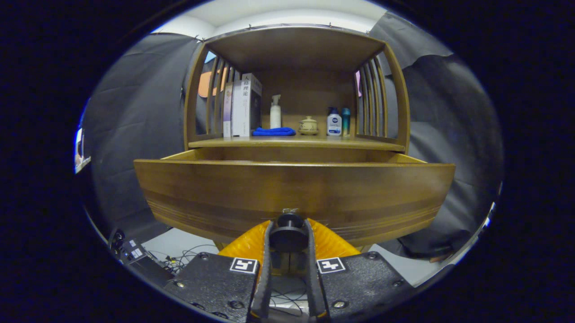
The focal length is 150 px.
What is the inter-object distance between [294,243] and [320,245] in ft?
0.086

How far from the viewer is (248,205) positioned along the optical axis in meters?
0.137

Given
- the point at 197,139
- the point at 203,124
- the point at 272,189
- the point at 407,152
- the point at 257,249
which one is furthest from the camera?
the point at 203,124

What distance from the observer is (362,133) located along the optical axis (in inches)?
20.56

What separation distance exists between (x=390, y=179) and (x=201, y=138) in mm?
441

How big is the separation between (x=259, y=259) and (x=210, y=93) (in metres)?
0.491

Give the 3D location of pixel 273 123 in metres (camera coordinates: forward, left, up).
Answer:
(0.557, 0.073, 0.188)

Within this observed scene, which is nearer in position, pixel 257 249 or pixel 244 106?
pixel 257 249

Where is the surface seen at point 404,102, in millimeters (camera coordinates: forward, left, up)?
(224, -262, 163)

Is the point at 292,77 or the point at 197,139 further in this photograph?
the point at 292,77

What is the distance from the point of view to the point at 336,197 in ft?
0.434

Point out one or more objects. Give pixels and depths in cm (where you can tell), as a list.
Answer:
- teal bottle (345, 121): 56.5 cm
- top board (292, 45)
- countertop (382, 144): 27.1 cm
- small lidded ceramic pot (308, 126): 52.7 cm
- folded blue cloth (274, 131): 47.3 cm
- white pump bottle (275, 113): 54.9 cm

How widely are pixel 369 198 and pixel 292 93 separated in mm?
594

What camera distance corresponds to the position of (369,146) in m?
0.264

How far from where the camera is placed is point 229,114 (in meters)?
0.449

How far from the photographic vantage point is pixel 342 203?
0.439 feet

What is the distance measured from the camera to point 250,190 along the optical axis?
0.133 meters

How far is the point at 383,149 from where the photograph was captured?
10.39 inches
